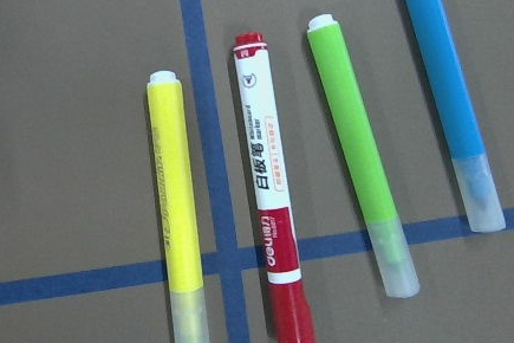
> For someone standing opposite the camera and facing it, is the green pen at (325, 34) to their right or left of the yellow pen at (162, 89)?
left
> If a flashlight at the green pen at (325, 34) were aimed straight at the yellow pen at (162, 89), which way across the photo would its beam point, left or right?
left
